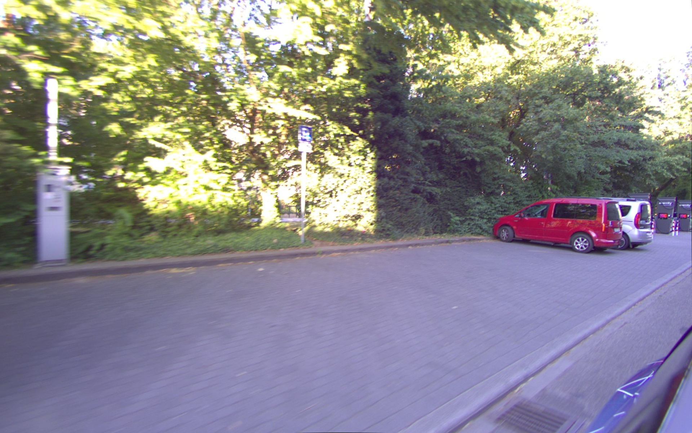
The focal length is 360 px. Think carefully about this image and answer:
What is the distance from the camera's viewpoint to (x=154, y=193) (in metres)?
8.30

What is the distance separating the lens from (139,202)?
8.33 metres

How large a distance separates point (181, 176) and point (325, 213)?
5292mm

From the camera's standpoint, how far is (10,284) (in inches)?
209

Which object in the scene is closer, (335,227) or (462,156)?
(335,227)

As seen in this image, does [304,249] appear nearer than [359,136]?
Yes

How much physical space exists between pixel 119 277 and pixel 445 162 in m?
12.0

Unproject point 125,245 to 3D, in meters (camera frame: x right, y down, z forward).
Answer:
(-4.33, 0.64, 7.19)

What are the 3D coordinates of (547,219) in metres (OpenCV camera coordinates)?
(7.47, 0.25, 12.97)

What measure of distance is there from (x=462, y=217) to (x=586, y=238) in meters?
4.44

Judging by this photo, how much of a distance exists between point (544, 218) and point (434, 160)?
446 centimetres

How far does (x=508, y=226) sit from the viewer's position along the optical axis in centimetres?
1418

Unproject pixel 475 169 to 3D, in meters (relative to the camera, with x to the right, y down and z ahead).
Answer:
(6.16, -1.90, 16.47)

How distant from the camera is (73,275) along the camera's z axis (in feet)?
19.3

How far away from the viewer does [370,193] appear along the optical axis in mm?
11663

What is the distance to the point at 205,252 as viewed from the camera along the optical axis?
8.02 m

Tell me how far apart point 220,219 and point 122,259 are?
2.60 meters

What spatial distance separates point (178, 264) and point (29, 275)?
219 centimetres

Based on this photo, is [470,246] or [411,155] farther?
[411,155]

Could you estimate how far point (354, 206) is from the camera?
1141 centimetres

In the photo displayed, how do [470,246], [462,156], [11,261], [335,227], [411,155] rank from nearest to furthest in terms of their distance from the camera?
[11,261]
[335,227]
[470,246]
[411,155]
[462,156]

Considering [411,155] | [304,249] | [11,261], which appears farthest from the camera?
[411,155]

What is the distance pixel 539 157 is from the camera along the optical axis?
19.0 meters
